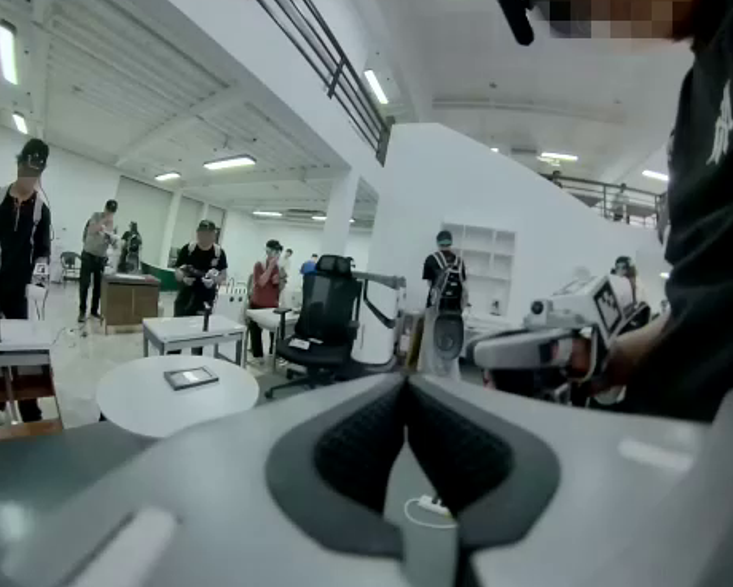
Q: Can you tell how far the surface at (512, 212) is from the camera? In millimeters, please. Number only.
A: 2789
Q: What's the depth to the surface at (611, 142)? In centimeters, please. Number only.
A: 380.0
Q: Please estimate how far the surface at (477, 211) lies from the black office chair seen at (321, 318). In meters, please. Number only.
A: 2.484
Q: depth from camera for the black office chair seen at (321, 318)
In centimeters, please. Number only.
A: 221.1
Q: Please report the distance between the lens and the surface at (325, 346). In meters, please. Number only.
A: 2.043
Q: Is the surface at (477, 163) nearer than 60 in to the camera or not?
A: no
